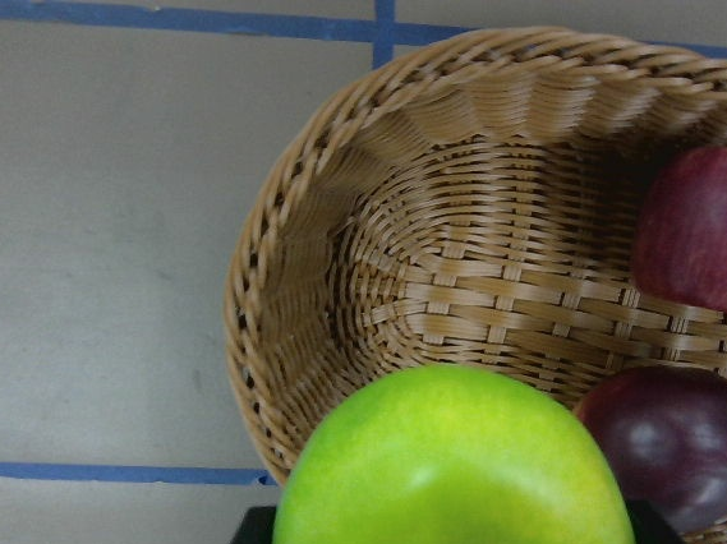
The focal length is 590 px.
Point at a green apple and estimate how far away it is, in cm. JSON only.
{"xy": [456, 505], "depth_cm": 12.6}
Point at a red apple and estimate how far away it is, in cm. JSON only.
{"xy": [725, 230], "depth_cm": 23.6}
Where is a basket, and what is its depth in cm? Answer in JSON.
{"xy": [374, 256], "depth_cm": 29.6}
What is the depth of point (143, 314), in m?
0.31
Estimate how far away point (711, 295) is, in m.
0.24
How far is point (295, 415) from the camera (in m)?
0.27
